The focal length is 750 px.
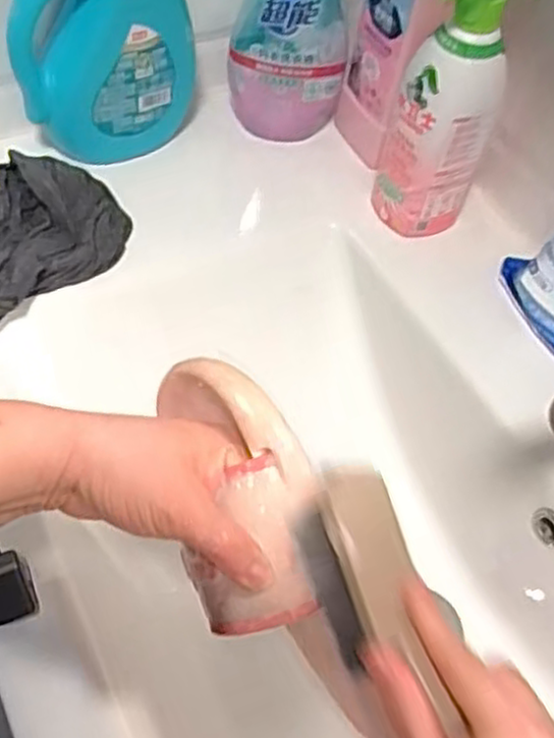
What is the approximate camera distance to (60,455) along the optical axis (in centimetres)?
32.5

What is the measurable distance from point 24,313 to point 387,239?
312 millimetres

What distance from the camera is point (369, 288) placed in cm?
67.1

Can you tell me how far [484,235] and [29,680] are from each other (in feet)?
1.611

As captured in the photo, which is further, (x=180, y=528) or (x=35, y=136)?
(x=35, y=136)

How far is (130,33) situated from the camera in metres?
0.578

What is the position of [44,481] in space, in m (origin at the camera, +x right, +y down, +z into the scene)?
(-0.103, 0.050, 0.327)

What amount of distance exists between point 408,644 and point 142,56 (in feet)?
1.584

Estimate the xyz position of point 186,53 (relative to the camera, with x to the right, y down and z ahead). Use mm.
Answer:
(-74, -259, 622)

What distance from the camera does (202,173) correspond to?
692 mm

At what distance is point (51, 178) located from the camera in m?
0.571

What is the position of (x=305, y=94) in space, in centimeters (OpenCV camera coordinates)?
(2.4, -24.3, 67.5)

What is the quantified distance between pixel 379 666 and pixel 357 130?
53.6 centimetres

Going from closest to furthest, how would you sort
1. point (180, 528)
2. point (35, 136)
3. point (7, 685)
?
point (180, 528), point (7, 685), point (35, 136)

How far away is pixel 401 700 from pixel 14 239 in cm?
42.1

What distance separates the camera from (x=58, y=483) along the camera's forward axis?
1.084ft

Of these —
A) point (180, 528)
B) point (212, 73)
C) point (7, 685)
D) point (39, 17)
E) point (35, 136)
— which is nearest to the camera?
point (180, 528)

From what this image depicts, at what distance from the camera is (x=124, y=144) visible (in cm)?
64.8

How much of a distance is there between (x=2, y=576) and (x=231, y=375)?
5.44 inches

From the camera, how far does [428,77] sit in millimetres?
552

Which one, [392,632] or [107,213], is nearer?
[392,632]

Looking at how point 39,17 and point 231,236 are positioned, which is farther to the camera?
point 231,236

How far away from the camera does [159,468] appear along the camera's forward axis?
0.339 m
